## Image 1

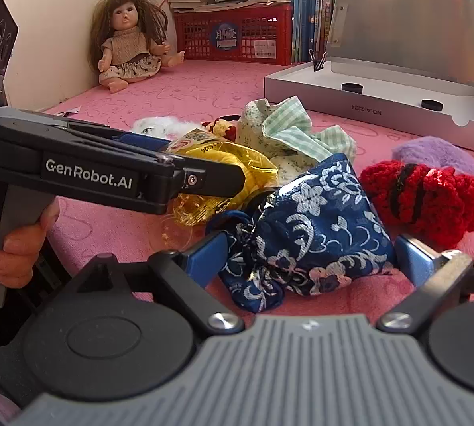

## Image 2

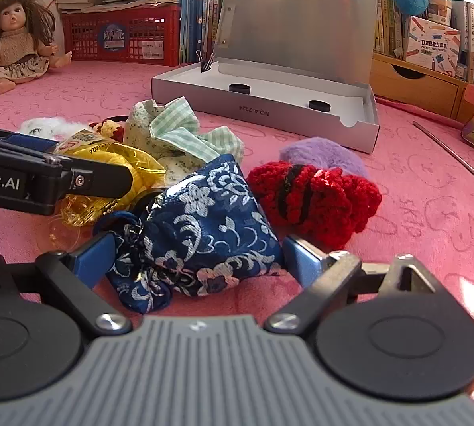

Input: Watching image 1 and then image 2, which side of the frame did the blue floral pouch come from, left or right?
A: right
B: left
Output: A
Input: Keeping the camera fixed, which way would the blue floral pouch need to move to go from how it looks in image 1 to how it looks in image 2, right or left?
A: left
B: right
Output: A
